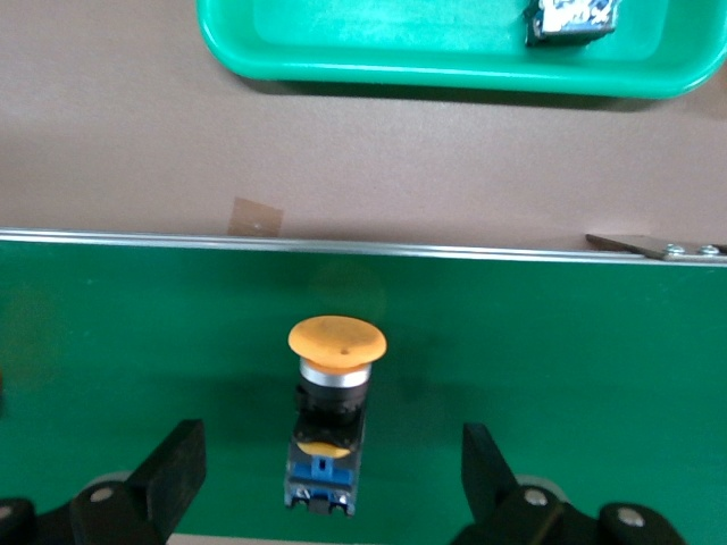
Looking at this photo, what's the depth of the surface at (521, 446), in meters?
Its depth is about 0.20 m.
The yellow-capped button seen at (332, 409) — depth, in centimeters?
Depth: 17 cm.
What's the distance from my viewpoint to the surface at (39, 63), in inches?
I'd say 9 in.
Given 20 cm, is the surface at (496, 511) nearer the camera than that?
yes
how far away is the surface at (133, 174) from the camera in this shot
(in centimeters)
Its depth is about 25 cm.
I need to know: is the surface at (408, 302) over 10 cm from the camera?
yes
